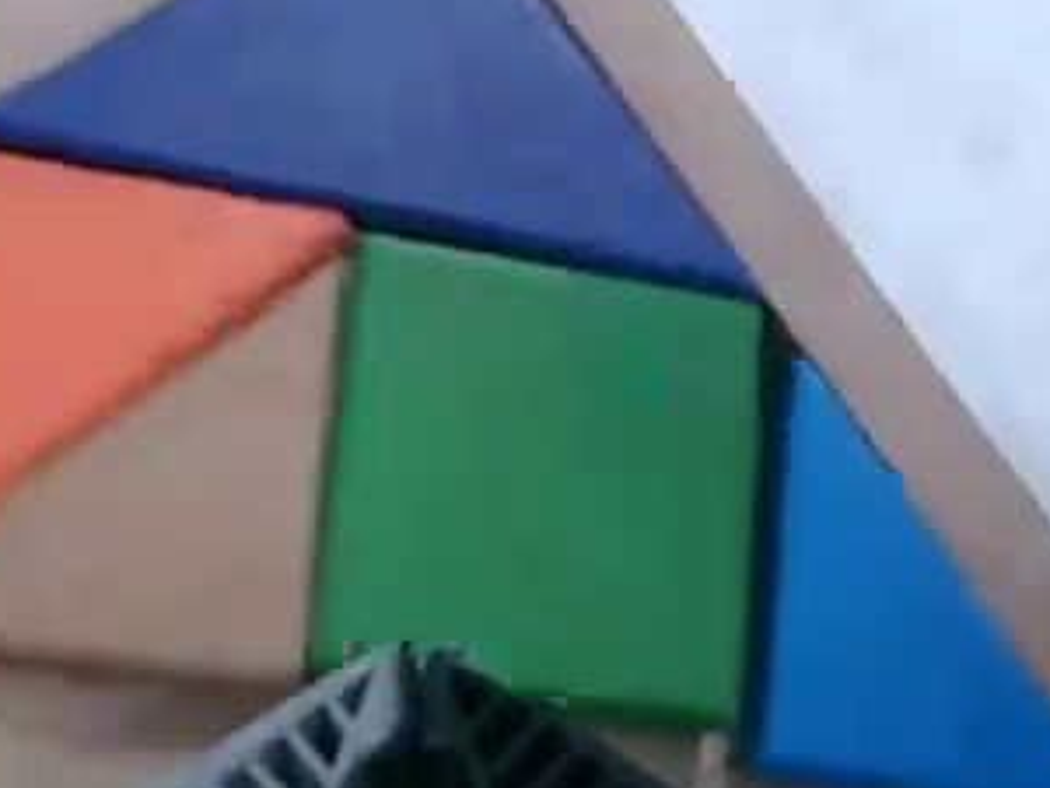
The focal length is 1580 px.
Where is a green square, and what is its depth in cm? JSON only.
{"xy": [547, 436], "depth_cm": 14.0}
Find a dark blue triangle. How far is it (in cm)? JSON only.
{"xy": [376, 64], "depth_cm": 14.3}
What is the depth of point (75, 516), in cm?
13.1
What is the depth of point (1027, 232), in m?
0.162
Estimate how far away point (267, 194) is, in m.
0.140
